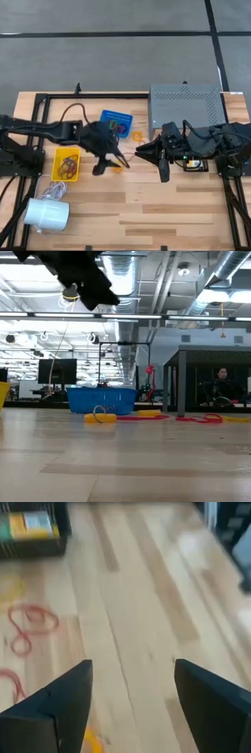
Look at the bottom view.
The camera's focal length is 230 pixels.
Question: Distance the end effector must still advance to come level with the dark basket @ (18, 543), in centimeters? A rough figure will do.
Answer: about 27cm

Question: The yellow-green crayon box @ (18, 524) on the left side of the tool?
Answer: yes

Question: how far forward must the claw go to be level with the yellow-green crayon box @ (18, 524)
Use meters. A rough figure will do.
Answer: about 0.31m

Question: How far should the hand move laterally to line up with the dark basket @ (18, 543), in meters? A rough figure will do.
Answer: 0.16m to the left

